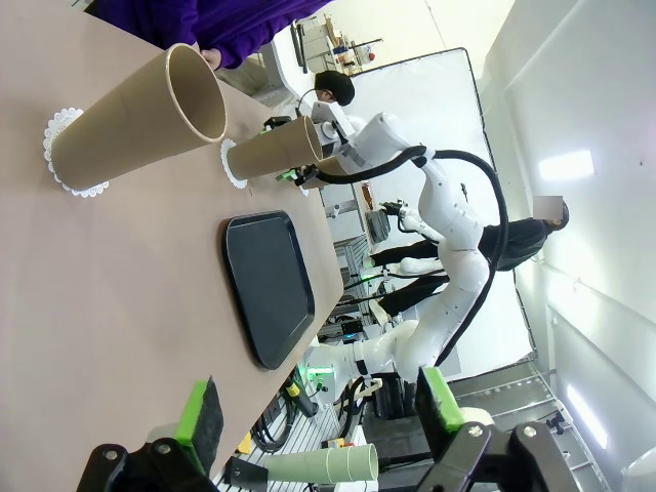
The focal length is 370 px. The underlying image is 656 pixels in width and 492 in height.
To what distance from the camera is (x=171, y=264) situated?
42.5 centimetres

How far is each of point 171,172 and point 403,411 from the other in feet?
9.961

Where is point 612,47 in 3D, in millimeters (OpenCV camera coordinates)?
(1977, -1403, 1666)

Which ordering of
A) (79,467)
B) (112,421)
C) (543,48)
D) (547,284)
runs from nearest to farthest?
(79,467) < (112,421) < (543,48) < (547,284)

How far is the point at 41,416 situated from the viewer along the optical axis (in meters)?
0.205

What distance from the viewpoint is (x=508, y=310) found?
308.3 centimetres

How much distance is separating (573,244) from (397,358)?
272.3 cm

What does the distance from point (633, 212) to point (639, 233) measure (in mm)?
147

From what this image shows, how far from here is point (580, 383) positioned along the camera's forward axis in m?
2.730

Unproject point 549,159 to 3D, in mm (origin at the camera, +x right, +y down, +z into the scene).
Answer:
(2157, -894, 2981)

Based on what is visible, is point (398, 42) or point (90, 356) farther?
point (398, 42)

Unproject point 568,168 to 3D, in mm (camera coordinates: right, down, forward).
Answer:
(2147, -743, 2684)

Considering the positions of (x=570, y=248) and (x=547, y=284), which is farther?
(x=547, y=284)

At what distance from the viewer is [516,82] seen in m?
3.276

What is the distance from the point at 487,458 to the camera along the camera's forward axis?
0.297ft

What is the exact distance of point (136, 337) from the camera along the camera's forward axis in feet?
1.115

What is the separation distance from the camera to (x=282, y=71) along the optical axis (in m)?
1.257

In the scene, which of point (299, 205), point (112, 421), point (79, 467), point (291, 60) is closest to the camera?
point (79, 467)

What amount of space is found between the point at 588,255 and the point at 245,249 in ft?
10.050

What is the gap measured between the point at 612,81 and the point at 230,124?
262.8 cm

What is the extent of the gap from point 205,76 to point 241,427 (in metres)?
0.442

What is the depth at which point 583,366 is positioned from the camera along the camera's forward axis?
8.859 feet

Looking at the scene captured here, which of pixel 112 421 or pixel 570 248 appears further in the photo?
pixel 570 248
